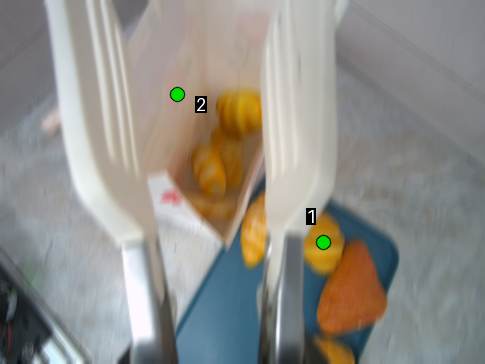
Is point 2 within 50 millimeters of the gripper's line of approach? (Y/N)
N.
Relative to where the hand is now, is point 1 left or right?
Right.
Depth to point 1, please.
318 millimeters.
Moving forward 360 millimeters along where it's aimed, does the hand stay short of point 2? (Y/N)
N.
